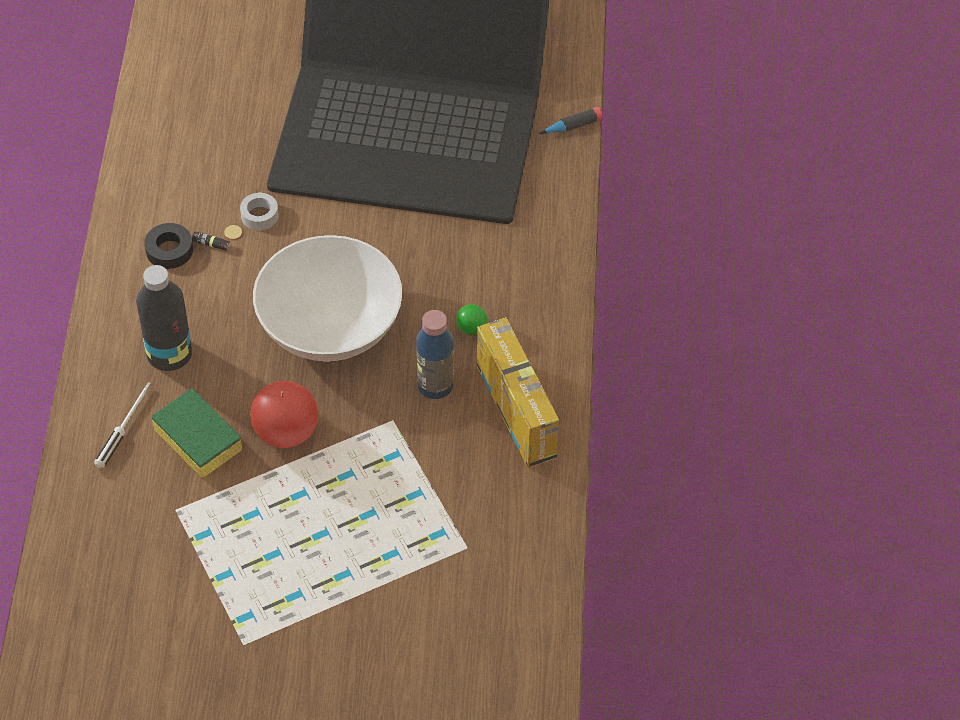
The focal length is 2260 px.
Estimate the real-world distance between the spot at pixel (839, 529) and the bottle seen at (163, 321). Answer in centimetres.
130 centimetres

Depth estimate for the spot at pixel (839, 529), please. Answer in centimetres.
363 centimetres

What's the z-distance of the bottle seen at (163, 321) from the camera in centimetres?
282 centimetres

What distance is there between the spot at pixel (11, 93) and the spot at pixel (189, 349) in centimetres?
143 centimetres

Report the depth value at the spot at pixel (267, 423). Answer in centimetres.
279 centimetres

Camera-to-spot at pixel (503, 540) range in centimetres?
276 centimetres

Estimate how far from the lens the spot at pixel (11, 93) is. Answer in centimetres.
416 centimetres

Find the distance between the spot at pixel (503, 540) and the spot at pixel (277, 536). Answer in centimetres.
28 centimetres

